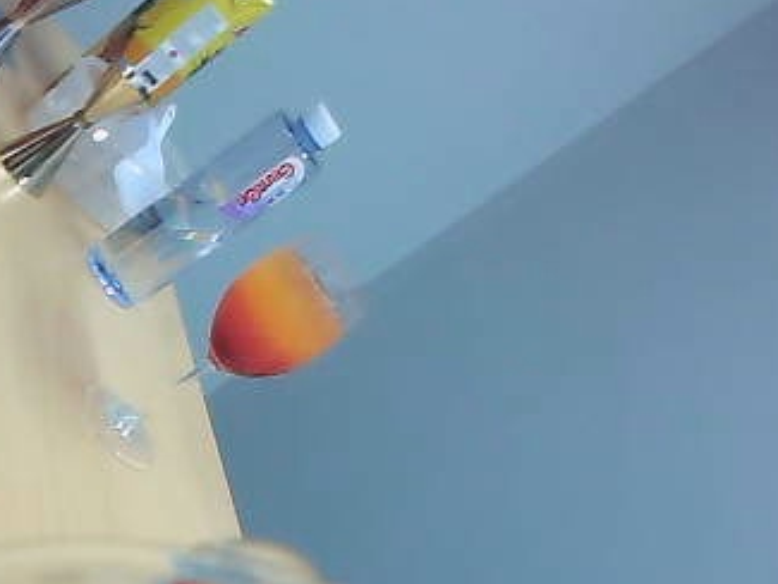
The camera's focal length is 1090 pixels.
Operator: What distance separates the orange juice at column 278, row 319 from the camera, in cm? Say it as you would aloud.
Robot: seventy-four centimetres
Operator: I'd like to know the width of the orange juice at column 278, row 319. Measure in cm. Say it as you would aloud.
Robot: nine centimetres
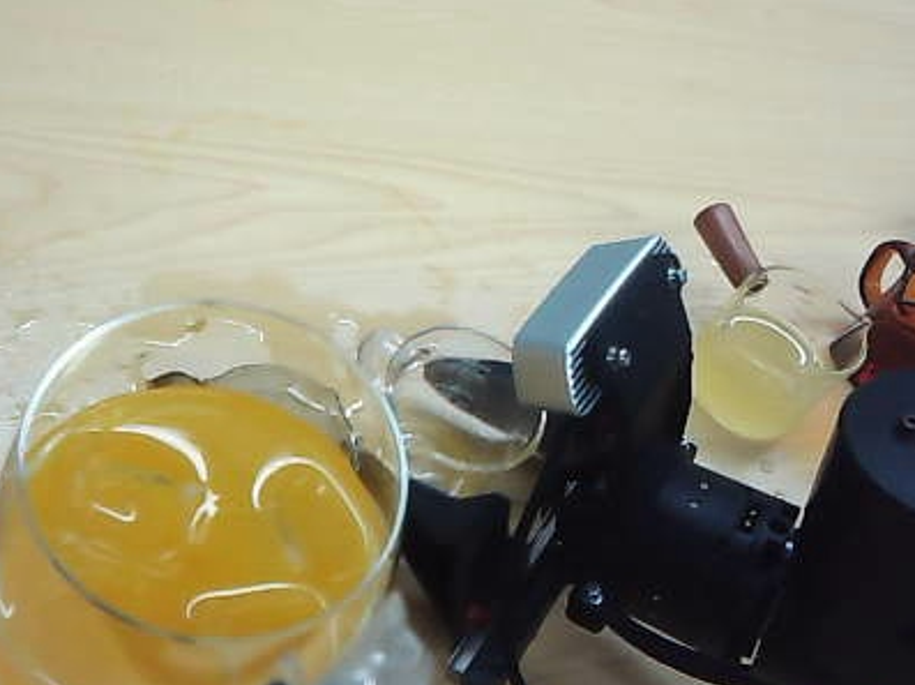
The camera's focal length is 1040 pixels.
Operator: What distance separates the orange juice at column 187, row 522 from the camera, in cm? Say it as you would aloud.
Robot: twenty centimetres
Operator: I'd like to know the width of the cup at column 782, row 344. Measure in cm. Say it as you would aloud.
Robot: eight centimetres
